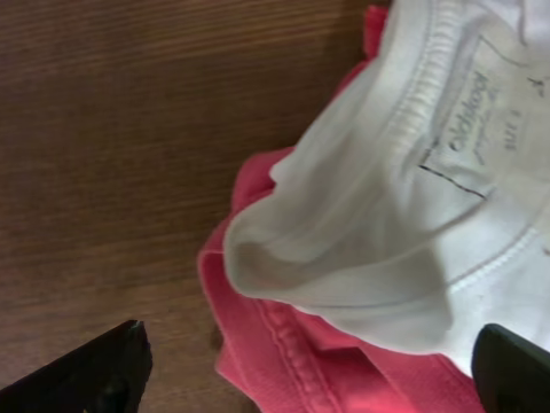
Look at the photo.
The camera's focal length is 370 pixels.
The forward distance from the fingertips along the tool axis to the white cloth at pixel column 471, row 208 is 1.2 in.
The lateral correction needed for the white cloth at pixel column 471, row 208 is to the right.
